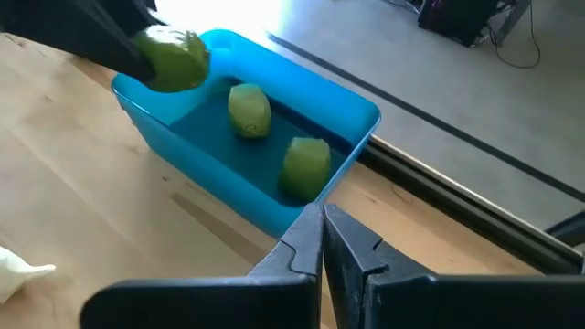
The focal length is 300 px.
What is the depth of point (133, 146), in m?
0.270
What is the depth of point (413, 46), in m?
2.173
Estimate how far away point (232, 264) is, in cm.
21.6
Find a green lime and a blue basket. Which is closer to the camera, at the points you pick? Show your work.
Green lime: at (174, 48), depth ≈ 19.1 cm
Blue basket: at (240, 65), depth ≈ 30.2 cm
Comparison: 19.1 < 30.2
Closer: green lime
